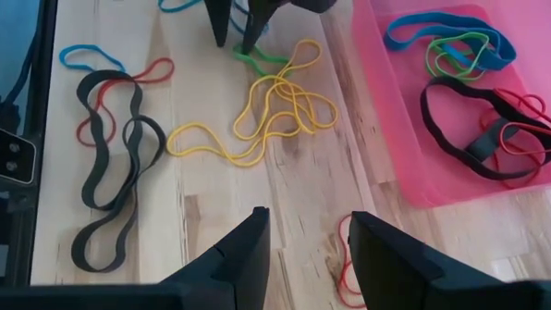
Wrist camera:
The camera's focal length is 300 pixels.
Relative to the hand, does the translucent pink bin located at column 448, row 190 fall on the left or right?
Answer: The answer is right.
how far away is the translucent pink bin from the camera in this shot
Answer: 11.2 inches.
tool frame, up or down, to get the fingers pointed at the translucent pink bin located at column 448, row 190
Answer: The gripper should go down.
